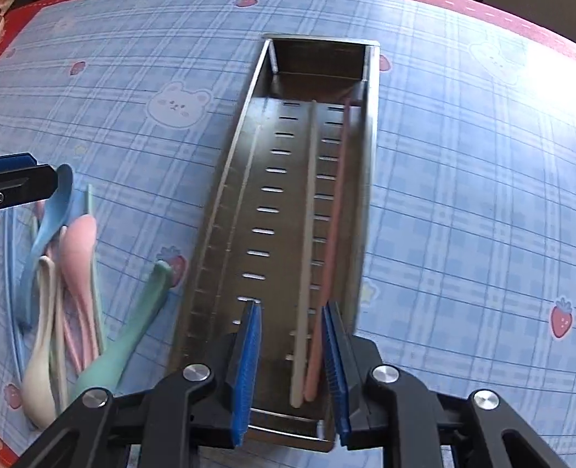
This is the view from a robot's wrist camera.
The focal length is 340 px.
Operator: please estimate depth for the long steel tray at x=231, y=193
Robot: 8.9 in.
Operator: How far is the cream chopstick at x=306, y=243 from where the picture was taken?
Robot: 8.9 in.
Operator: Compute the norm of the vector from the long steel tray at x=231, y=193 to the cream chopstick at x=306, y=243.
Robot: 2.4 in.
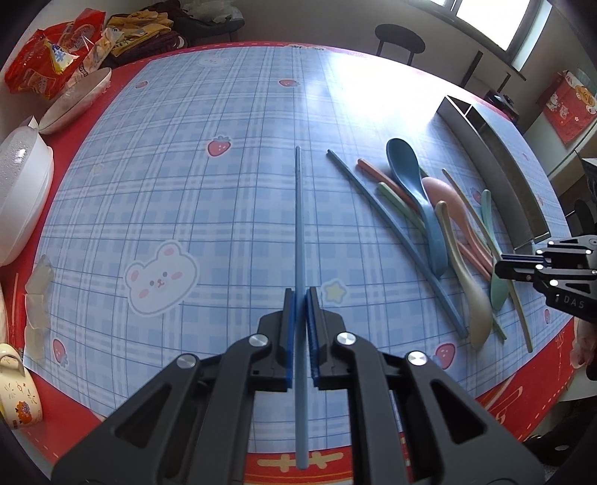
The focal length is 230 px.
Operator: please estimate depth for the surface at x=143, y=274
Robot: 6.0 in.
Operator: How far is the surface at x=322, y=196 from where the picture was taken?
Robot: 7.9 in.
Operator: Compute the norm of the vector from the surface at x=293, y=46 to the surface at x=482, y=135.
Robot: 16.3 in.
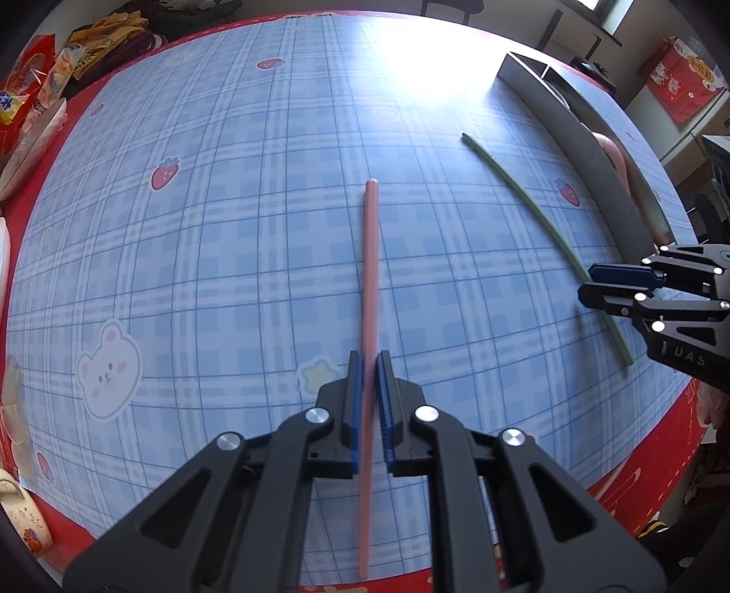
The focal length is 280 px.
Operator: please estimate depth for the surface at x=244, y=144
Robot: 6.4 in.
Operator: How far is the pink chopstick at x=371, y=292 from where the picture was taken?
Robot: 5.5 in.
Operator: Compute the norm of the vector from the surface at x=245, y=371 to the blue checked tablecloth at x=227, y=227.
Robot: 3.2 in.
